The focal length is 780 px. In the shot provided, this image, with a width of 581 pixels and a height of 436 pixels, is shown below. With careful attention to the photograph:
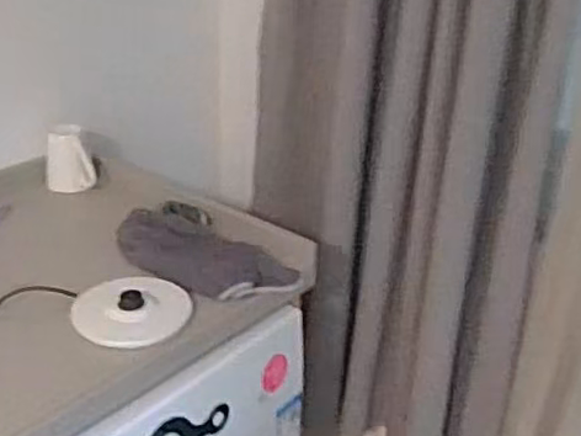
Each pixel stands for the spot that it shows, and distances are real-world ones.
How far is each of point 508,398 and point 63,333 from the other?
2.444 ft

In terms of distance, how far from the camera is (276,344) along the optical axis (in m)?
1.106

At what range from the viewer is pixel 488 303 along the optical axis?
4.117 ft

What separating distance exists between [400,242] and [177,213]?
37.9 centimetres

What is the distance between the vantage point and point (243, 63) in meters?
1.561

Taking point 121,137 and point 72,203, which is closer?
point 72,203

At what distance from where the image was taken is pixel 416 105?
1.215m

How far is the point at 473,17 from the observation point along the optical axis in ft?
3.627

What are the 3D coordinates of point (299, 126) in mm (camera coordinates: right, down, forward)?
(17, -161, 1386)

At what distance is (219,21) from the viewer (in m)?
1.510

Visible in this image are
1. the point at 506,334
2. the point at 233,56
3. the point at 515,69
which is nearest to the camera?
the point at 515,69

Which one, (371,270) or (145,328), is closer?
(145,328)

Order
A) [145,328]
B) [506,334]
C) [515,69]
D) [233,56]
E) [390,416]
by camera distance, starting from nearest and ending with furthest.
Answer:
[145,328] → [515,69] → [506,334] → [390,416] → [233,56]

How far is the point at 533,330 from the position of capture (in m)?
1.229

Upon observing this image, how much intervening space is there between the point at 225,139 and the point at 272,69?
254 mm

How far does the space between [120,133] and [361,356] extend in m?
0.611

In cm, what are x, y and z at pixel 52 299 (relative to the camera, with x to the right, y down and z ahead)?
(-31.3, 10.8, 103.0)

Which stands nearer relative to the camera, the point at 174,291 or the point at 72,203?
the point at 174,291

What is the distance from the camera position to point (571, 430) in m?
1.178

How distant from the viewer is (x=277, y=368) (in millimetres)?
1118

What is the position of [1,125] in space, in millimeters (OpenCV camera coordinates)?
(-475, -152, 1304)

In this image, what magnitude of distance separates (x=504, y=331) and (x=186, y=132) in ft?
2.350

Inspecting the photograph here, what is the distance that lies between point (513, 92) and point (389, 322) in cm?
45.6
